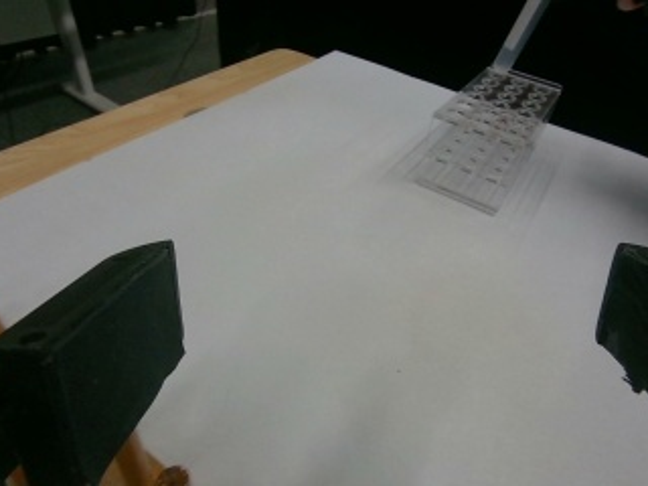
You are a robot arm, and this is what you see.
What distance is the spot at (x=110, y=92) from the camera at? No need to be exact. Looks like 1.77 m.
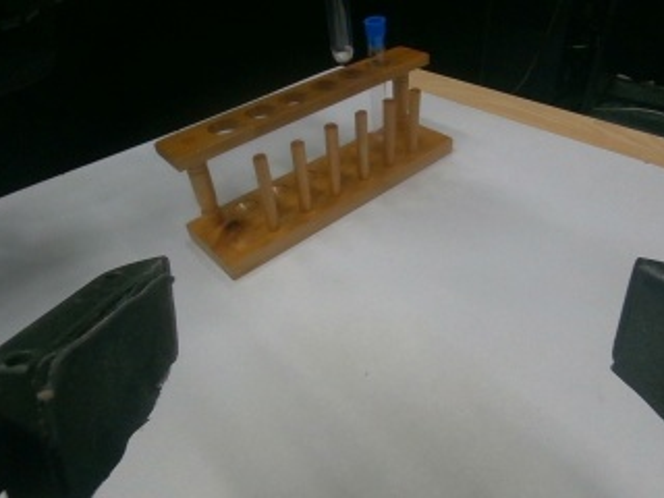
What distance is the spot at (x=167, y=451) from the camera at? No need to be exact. Looks like 0.23 m.
